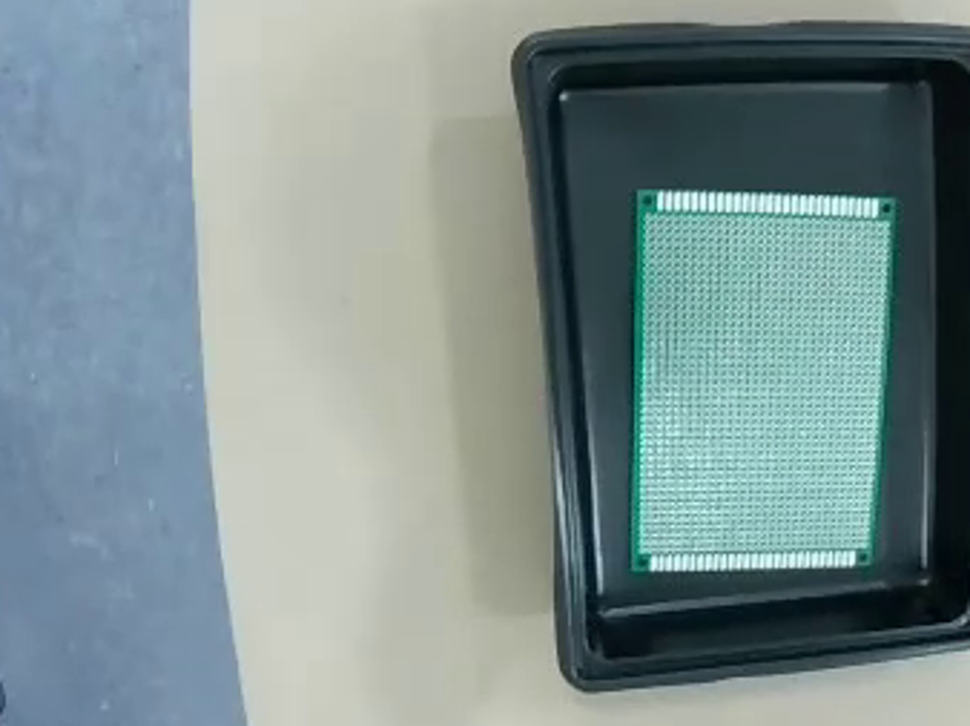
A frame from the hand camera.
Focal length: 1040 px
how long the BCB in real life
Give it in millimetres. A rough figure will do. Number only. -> 119
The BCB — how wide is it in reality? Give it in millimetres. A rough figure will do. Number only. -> 79
